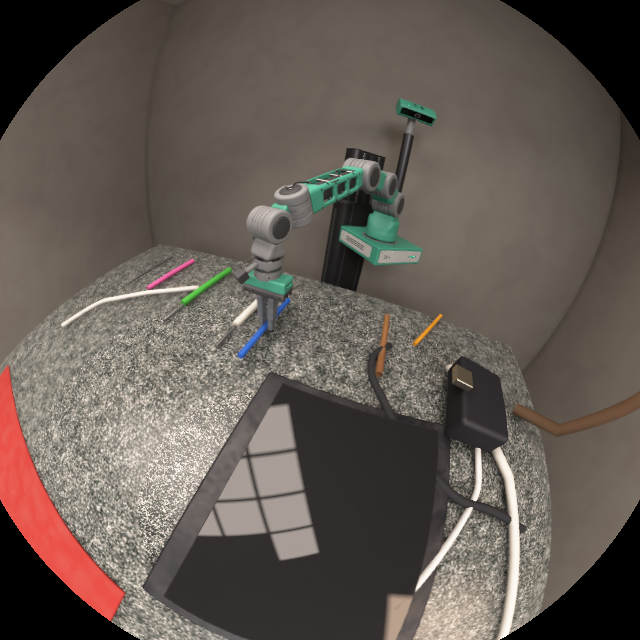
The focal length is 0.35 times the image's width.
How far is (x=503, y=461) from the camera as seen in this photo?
307 mm

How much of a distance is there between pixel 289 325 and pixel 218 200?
1.591 metres

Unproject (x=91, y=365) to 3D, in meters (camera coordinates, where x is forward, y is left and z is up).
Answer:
(0.368, 0.633, -0.126)

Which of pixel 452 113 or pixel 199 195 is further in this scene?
pixel 199 195

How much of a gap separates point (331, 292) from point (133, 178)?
2.546 m

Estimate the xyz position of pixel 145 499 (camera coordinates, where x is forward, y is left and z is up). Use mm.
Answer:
(206, 305, -314)

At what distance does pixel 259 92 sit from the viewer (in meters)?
0.937

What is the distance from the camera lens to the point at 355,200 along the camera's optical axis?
3.075 feet

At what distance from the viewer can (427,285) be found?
1.453 m

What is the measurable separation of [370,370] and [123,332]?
724mm

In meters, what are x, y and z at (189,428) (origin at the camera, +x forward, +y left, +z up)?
(0.344, 0.255, -0.212)

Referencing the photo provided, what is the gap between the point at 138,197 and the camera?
159.1cm

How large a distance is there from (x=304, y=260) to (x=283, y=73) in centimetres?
150.3

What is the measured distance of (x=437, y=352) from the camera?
0.621 m

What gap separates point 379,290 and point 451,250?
24.11 inches

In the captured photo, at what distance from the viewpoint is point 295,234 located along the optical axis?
155.8 centimetres

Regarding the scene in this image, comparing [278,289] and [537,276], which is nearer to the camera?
[278,289]

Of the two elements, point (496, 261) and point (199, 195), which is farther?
point (199, 195)

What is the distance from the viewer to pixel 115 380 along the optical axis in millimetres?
366

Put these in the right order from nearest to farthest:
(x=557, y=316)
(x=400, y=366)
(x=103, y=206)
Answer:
(x=400, y=366) → (x=557, y=316) → (x=103, y=206)

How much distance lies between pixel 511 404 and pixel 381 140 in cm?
147.3

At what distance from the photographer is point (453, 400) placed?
0.419 metres

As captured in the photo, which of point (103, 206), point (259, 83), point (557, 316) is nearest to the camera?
point (259, 83)
